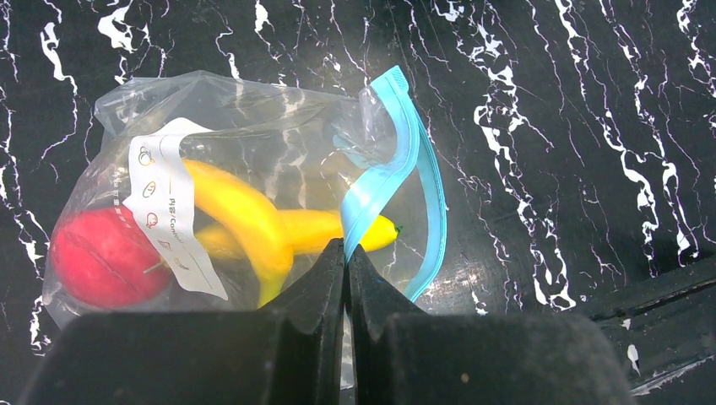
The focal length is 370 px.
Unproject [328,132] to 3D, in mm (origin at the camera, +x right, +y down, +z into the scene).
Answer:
(-21, -66, 325)

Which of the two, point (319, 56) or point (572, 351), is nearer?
point (572, 351)

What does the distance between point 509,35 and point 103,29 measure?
0.388m

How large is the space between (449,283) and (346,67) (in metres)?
0.224

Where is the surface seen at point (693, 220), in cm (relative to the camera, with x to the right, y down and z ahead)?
(36.8, 1.6, 38.7)

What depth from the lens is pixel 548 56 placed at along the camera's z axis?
0.383 meters

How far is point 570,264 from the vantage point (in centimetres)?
35.8

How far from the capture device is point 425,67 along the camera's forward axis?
358 millimetres

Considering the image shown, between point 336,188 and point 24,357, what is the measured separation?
0.275 meters

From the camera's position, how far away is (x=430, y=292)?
333mm

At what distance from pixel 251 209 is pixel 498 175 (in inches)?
9.55

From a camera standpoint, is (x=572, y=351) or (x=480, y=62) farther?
(x=480, y=62)

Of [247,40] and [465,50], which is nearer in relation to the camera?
[247,40]

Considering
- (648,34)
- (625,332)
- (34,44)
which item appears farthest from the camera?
(648,34)

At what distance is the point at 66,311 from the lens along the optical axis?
277 millimetres

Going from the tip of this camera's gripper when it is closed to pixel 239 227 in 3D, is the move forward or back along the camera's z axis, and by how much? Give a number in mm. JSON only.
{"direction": "forward", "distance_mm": 90}

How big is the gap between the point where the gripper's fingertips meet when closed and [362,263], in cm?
3.5

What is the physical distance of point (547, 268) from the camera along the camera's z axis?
1.161 feet

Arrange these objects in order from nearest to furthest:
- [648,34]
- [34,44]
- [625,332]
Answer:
[34,44] < [625,332] < [648,34]

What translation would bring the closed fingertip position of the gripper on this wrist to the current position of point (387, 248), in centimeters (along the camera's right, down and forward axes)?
(3.5, 2.1, 18.1)

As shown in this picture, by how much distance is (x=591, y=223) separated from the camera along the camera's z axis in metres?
0.367

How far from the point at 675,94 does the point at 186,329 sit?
1.794 ft

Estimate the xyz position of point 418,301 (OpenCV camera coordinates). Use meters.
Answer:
(0.061, 0.087, 0.330)

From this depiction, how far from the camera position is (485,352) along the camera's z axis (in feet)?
0.102

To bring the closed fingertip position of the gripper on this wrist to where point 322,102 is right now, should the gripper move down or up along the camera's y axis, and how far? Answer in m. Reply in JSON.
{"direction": "up", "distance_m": 0.112}

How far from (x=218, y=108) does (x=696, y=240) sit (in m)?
0.503

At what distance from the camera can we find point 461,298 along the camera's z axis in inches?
13.25
